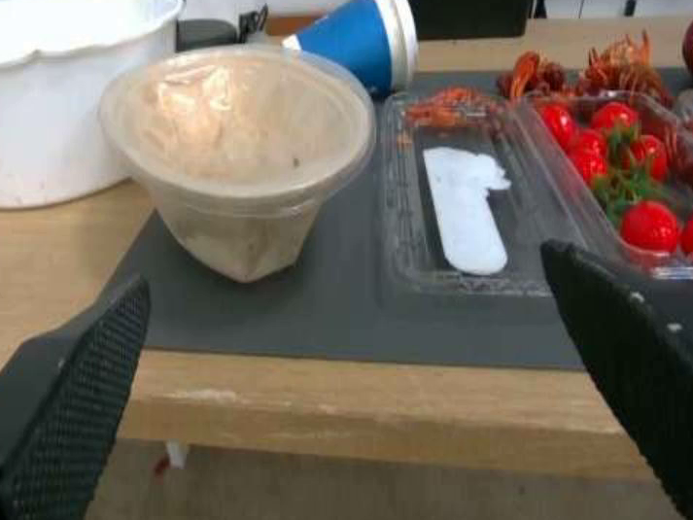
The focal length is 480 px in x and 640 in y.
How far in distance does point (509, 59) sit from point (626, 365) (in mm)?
562

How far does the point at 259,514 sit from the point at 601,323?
105.5cm

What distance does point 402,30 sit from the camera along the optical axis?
0.444 metres

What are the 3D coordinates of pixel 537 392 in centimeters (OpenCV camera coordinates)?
(8.3, 4.4, 22.0)

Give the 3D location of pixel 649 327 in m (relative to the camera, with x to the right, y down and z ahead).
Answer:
(0.052, 0.009, 0.087)

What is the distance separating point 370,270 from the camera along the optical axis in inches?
11.17

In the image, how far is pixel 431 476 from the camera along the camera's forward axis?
111.8 centimetres

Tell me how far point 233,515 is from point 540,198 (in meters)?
0.939

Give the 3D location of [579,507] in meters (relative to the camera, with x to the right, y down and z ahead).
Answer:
(0.493, 0.395, 1.075)

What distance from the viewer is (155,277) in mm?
282

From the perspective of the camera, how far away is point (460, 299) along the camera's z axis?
24.5 centimetres

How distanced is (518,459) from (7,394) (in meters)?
0.198

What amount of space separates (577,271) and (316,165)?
144mm

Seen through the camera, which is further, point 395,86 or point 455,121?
point 395,86

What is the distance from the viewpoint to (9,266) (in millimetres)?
298

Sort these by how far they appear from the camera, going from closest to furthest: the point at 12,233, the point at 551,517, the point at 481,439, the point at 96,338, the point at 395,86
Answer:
the point at 96,338 → the point at 481,439 → the point at 12,233 → the point at 395,86 → the point at 551,517

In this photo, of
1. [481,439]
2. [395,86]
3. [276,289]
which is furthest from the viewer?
[395,86]

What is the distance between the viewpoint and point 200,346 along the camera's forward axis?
9.55 inches

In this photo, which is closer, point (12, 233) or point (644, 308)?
point (644, 308)

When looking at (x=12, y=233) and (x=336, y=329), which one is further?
(x=12, y=233)

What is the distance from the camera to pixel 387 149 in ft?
1.147

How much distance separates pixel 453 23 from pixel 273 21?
27.6cm

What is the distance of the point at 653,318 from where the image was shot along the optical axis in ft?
0.284
